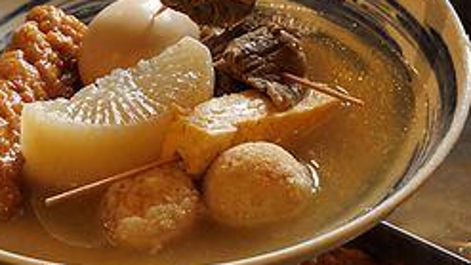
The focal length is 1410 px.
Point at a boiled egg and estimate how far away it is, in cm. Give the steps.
Pixel: (130, 35)
Edges: (79, 58), (184, 14)
Size in pixels = √((184 - 79)² + (58 - 14)²) = 114 px
Real size ≈ 4.7 cm
Depth = focal length × real size / size in pixels = 1410 × 4.7 / 114 = 58.1 cm
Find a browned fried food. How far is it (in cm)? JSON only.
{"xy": [0, 109], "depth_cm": 55.1}
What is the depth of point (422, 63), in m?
0.567
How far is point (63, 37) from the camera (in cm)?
59.3
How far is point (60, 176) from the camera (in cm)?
54.2
